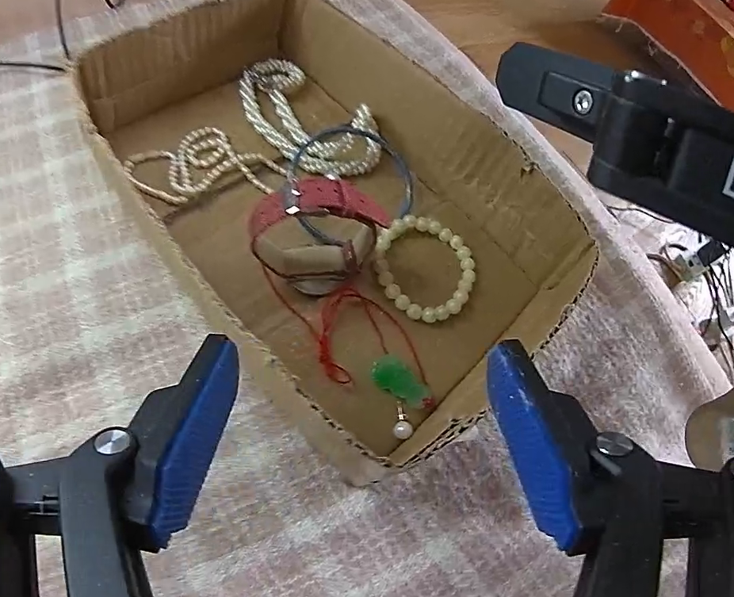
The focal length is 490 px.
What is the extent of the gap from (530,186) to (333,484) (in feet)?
0.602

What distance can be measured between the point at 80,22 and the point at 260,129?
20.9 centimetres

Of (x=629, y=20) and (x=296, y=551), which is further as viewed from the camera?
(x=629, y=20)

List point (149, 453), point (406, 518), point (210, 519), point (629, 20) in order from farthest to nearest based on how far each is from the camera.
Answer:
point (629, 20) → point (406, 518) → point (210, 519) → point (149, 453)

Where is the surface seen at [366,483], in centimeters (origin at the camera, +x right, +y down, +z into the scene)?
(0.0, 8.0, 20.1)

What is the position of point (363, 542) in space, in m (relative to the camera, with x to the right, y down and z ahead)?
(-0.001, 0.111, 0.201)

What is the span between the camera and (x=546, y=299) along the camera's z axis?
0.820 feet

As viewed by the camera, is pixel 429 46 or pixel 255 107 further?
pixel 429 46

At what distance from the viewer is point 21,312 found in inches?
7.92

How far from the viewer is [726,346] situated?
757mm

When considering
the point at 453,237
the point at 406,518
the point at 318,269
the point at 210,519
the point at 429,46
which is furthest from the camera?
the point at 429,46

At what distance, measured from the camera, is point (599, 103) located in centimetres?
9.8

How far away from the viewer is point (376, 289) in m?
0.251

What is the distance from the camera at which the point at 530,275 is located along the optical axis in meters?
0.279

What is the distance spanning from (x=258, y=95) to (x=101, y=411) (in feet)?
0.711

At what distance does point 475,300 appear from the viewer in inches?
10.42

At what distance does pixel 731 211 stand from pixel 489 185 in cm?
21.1

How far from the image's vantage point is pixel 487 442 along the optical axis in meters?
0.234

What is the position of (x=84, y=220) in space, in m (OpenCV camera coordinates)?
(-0.154, -0.038, 0.233)

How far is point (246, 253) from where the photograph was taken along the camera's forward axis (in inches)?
9.67

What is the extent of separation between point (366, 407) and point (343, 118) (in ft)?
0.613

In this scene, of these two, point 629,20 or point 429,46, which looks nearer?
point 429,46

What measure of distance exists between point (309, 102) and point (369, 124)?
47mm
